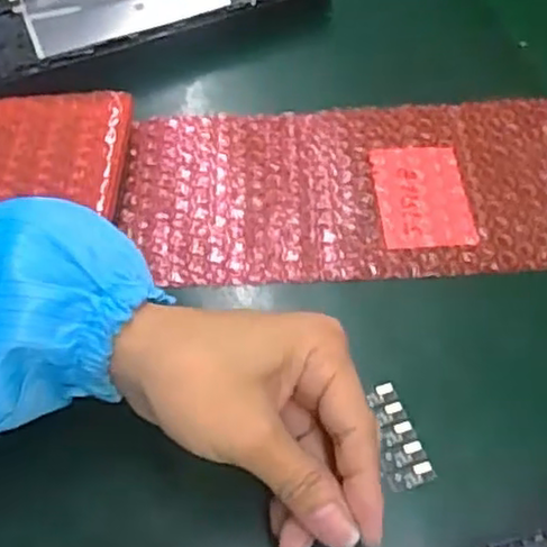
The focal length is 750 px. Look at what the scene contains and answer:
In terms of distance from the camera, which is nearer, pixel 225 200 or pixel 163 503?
pixel 163 503

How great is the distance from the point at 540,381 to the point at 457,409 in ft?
0.148

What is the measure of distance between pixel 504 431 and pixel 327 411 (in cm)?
14.9

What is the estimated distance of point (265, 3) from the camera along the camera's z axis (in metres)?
0.483

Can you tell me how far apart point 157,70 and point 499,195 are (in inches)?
9.02

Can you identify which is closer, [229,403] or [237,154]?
[229,403]

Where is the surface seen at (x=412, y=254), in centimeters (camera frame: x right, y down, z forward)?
(7.3, -1.0, 40.0)

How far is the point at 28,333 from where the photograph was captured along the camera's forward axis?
268 mm

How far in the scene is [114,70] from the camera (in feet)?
1.539

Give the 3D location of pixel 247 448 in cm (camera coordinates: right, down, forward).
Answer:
(-0.9, 6.2, 27.2)

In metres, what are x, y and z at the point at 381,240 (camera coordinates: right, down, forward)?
(0.058, -0.018, 0.405)

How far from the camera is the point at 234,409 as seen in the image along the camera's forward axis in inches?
10.50

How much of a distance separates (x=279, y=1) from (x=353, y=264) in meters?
0.196

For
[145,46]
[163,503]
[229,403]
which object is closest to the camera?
[229,403]

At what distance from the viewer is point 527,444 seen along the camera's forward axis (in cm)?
39.3

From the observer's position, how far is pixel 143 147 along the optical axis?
0.441 meters

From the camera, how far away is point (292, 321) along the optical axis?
0.949ft

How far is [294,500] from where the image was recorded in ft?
0.917

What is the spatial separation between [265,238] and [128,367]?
0.484 feet

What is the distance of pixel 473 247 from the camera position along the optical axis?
15.82 inches

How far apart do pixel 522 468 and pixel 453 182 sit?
156 mm

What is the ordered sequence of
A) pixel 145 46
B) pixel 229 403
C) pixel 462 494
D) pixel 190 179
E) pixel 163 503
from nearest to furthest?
1. pixel 229 403
2. pixel 163 503
3. pixel 462 494
4. pixel 190 179
5. pixel 145 46

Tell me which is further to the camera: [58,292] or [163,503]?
[163,503]
